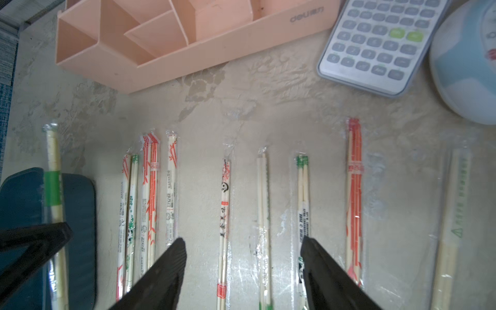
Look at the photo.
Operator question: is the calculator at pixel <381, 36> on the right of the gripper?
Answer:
yep
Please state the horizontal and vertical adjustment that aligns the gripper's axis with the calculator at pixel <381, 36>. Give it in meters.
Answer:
right 0.130 meters, up 0.108 meters
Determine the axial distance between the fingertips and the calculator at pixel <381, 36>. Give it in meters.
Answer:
0.135 meters
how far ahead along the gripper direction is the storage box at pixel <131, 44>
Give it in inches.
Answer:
7.8 inches
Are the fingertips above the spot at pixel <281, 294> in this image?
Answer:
yep
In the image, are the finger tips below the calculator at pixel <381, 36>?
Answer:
yep
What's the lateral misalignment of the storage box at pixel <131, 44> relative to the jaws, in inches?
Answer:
left 5.9 inches
